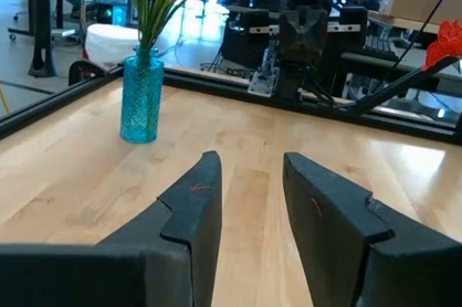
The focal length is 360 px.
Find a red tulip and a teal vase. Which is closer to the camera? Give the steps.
Red tulip: at (457, 38), depth ≈ 21.6 cm
Teal vase: at (143, 76), depth ≈ 48.7 cm
Compare the depths: 21.6 < 48.7
Closer to the camera: red tulip
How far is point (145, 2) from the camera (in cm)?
44.3
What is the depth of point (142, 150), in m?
0.500
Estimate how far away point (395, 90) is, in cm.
72.9
